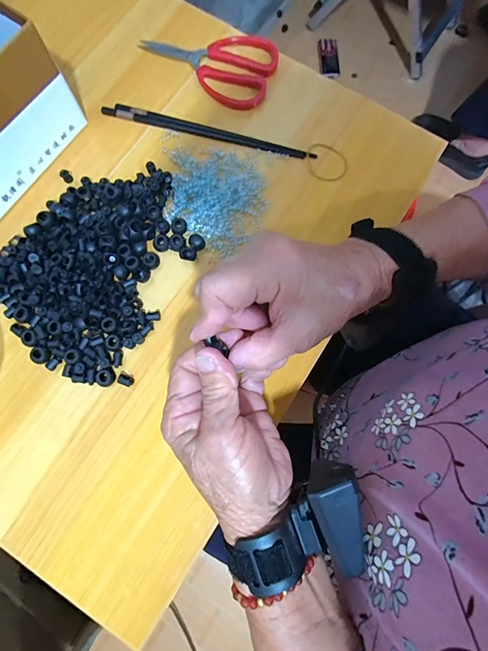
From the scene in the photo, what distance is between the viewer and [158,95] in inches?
16.60

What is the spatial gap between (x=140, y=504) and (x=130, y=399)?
3.75 inches

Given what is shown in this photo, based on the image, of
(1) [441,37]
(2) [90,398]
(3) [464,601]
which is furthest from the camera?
(1) [441,37]

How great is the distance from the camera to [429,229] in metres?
0.26

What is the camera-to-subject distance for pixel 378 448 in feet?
0.94

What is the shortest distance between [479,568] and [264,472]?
0.12m

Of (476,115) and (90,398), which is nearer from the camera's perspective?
(90,398)

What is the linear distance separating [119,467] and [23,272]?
21.2 centimetres

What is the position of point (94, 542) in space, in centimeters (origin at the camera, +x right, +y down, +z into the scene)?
(-13.4, 19.5, 31.2)

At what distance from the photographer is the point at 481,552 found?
180 millimetres

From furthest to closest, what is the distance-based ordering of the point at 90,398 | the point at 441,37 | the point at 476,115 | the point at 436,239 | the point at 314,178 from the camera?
the point at 441,37 > the point at 476,115 > the point at 314,178 > the point at 90,398 > the point at 436,239

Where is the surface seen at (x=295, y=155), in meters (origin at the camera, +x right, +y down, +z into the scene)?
(0.058, -0.194, 0.397)

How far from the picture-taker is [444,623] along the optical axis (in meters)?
0.18

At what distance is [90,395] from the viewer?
337mm

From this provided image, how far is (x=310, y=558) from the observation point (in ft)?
0.75

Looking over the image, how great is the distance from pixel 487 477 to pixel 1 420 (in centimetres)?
39.6

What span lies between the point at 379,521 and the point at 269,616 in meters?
0.10

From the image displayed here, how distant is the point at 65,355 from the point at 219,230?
0.651ft

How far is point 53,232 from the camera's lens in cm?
35.4

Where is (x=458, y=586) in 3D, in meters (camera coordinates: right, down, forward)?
(0.112, 0.136, 0.182)

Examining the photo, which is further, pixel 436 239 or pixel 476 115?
pixel 476 115

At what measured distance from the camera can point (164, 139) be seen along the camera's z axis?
0.40 metres

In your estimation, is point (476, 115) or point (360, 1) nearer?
point (476, 115)
